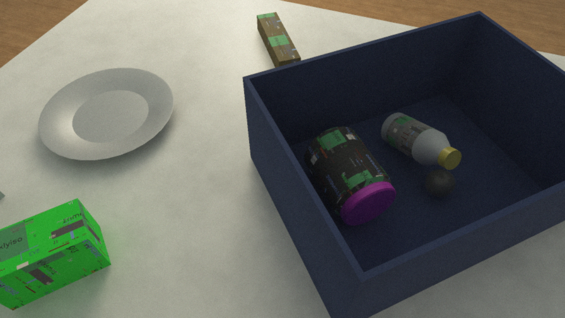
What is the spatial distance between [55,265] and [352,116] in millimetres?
488

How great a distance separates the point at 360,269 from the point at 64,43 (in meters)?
0.813

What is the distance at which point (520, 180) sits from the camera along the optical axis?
0.601 metres

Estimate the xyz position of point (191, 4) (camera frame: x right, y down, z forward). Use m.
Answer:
(-0.223, -0.377, 0.926)

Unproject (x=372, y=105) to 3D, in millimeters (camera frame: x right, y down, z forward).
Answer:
(157, -94, 657)

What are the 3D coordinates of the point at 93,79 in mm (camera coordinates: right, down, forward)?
(-365, -153, 731)

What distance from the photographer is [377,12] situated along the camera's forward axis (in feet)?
7.900

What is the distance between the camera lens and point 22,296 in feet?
1.537

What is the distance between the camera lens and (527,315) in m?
0.477

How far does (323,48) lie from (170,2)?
0.408 meters

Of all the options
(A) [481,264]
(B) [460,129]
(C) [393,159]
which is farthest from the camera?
(B) [460,129]

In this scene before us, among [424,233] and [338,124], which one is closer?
[424,233]

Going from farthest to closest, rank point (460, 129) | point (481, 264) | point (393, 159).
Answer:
1. point (460, 129)
2. point (393, 159)
3. point (481, 264)

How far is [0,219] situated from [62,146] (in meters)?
0.140

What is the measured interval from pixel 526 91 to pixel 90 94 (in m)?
0.743

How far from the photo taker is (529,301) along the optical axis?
1.598 ft

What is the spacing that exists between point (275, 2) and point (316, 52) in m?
0.217

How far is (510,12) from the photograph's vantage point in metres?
2.412

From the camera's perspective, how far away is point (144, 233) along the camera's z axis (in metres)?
0.546

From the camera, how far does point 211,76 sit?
2.497ft

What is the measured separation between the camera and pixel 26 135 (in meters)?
0.661

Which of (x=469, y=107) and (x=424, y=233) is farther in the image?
(x=469, y=107)

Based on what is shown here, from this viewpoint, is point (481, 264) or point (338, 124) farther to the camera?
point (338, 124)
